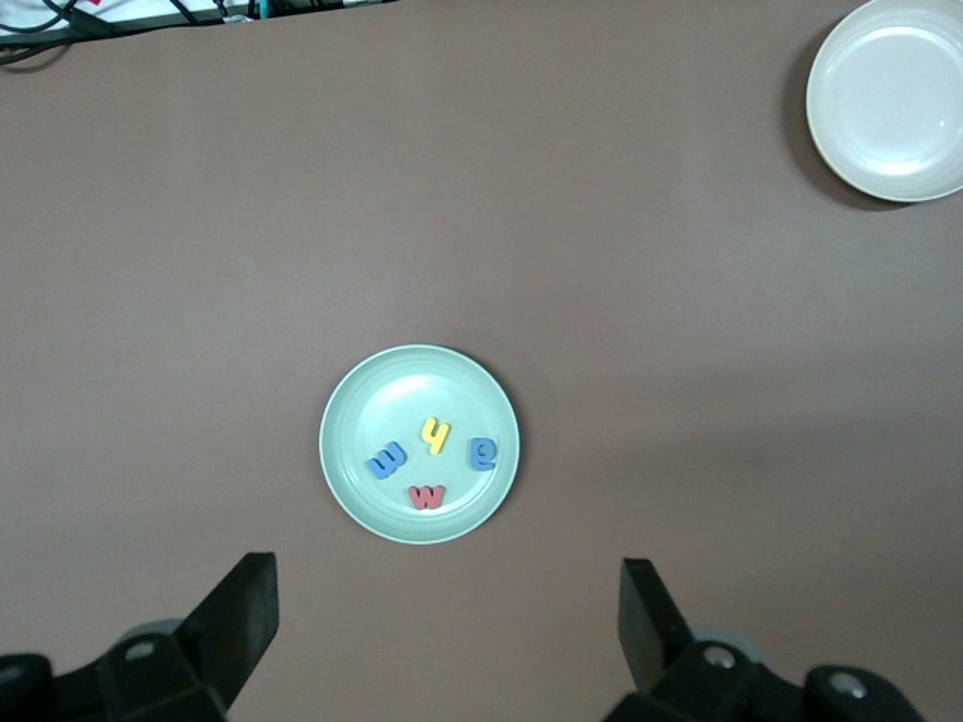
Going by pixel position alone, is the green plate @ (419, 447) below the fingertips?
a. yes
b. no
b
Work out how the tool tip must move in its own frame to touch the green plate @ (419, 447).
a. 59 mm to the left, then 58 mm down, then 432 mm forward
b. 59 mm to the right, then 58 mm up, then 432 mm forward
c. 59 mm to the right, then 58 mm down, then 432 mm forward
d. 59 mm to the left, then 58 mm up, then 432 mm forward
a
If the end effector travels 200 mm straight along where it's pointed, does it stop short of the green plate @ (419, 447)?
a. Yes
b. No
a
